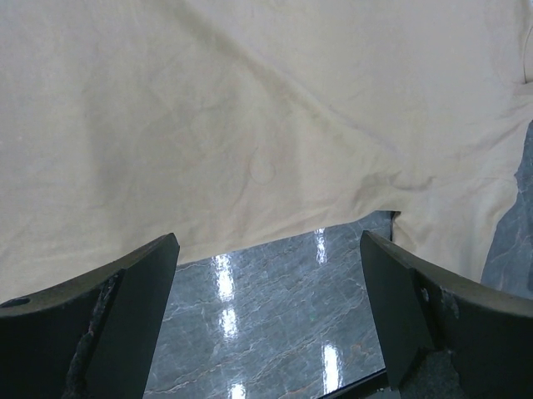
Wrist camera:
Counting only the direction the gripper points, the tan cloth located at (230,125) is ahead of the jaw tips by 12.7cm.
The left-right offset of the tan cloth with respect to the end effector is 3.0cm left.
